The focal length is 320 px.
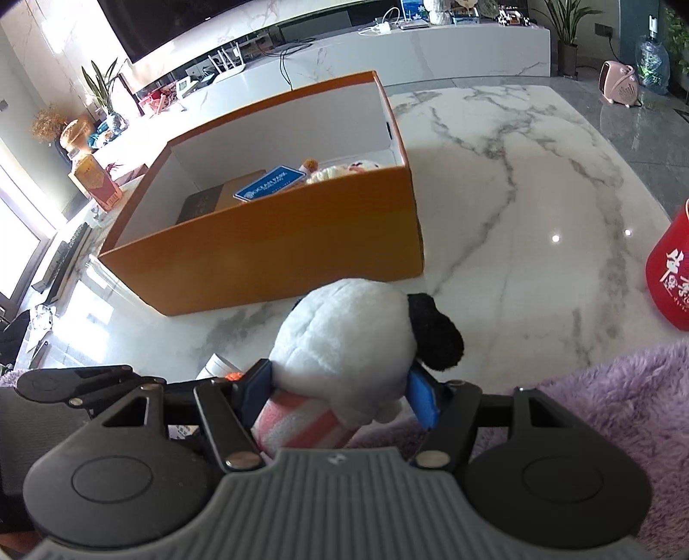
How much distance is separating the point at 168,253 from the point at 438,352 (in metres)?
0.227

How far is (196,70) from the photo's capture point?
1511mm

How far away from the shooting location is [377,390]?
0.124 metres

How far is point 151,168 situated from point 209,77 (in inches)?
66.32

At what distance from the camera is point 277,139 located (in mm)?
377

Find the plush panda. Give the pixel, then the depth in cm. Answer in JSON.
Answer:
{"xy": [349, 345], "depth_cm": 12.4}

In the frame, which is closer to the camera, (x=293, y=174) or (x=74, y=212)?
(x=293, y=174)

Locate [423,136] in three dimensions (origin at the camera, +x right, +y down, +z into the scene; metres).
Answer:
(0.115, -0.211, 0.396)

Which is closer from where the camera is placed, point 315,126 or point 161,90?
point 315,126

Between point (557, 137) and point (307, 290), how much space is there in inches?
15.64

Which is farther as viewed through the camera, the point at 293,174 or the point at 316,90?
the point at 316,90

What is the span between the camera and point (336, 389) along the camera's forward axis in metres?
0.123

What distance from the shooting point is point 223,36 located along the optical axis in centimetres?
135.4

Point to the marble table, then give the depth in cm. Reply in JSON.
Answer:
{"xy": [538, 207], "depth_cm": 28.1}

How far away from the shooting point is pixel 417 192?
337 millimetres

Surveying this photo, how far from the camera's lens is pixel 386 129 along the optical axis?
0.367 m

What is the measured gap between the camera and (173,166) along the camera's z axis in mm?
376

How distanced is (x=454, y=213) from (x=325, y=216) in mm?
155

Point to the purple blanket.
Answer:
[603,388]

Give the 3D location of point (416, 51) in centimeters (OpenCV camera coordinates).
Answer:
(38.6, -119.9, 126.3)
